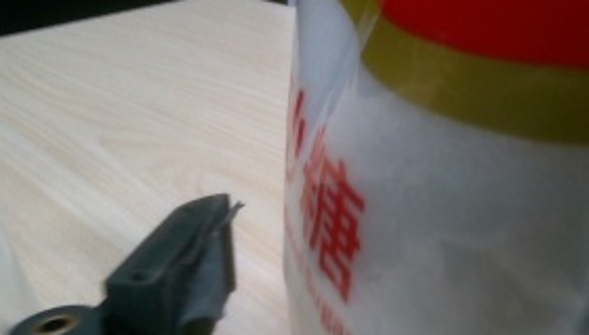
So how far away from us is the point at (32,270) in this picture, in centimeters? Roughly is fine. The camera is 22 cm from the point at (32,270).
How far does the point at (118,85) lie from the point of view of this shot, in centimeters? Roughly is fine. Estimated at 40 cm.
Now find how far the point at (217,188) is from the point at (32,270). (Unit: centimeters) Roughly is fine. Just about 10 cm.
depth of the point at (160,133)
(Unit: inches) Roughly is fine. 13 in, roughly.
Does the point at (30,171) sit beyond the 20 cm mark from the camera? yes
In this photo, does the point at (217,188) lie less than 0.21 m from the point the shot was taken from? no
